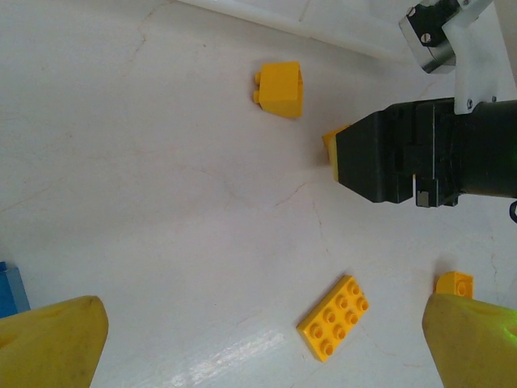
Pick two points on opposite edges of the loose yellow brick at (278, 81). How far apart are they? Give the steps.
Actual size ~ 3.9 cm
Opposite edges: (278, 62), (278, 115)
Size in pixels = 115 - 62 = 53 px
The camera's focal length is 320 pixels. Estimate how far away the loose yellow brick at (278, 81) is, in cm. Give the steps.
Distance = focal length * actual size / size in pixels = 320 * 3.9 / 53 = 23.5 cm
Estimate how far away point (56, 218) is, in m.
0.175
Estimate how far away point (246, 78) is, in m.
0.249
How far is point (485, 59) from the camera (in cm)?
18.8
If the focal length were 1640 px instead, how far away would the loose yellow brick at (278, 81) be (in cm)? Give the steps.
Distance = focal length * actual size / size in pixels = 1640 * 3.9 / 53 = 120.7 cm
